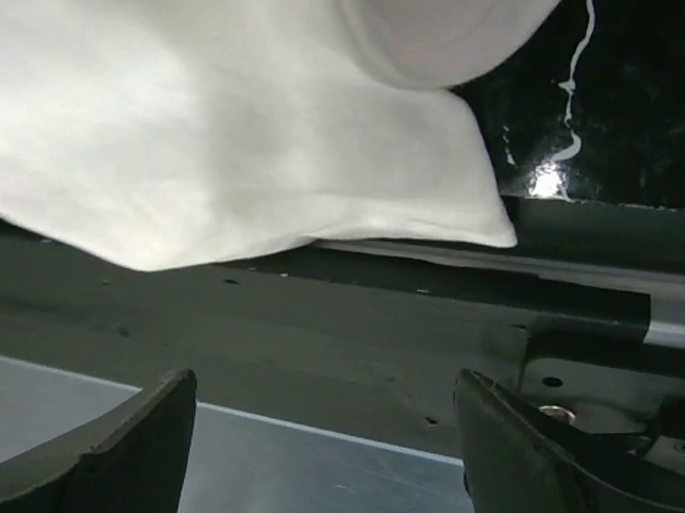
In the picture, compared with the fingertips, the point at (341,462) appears lower.
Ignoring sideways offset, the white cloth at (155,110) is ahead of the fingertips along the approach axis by 6.2 centimeters.
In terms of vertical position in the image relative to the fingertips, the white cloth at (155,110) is further up.
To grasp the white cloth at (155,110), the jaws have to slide left.
